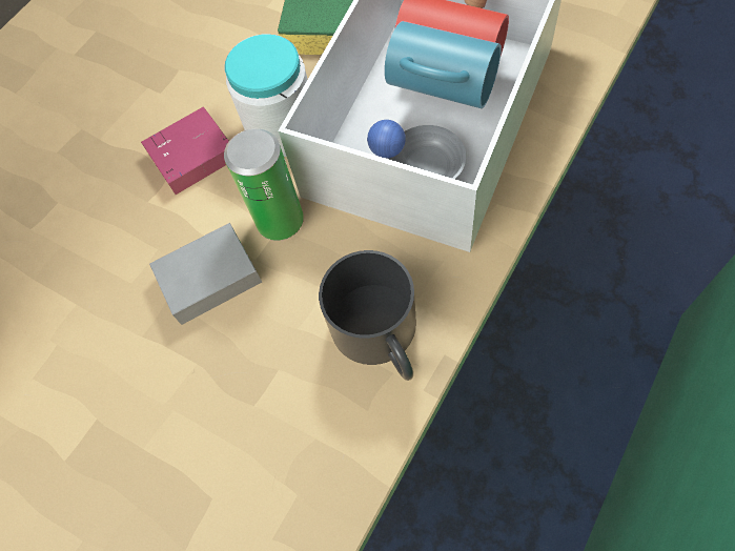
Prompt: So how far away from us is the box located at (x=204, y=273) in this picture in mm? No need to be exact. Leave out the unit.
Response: 688

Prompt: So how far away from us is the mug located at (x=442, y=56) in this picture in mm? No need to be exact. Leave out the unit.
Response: 662

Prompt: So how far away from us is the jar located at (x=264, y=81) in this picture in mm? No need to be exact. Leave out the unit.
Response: 676

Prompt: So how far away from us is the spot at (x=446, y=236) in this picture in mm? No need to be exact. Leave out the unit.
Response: 693

